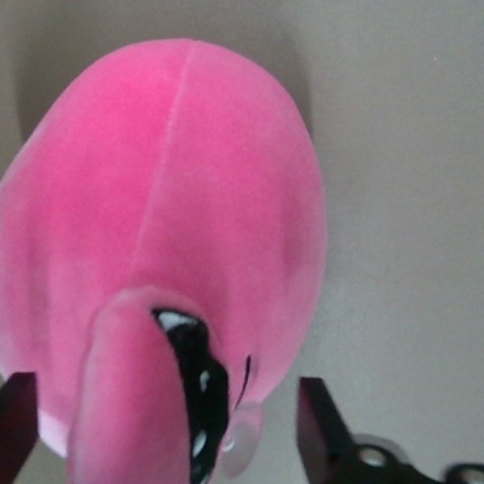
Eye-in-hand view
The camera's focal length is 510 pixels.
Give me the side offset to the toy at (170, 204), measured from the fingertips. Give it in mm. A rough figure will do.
right: 2 mm
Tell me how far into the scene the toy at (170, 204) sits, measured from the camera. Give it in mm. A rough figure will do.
about 142 mm
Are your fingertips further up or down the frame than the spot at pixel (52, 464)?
up
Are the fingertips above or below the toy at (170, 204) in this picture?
below
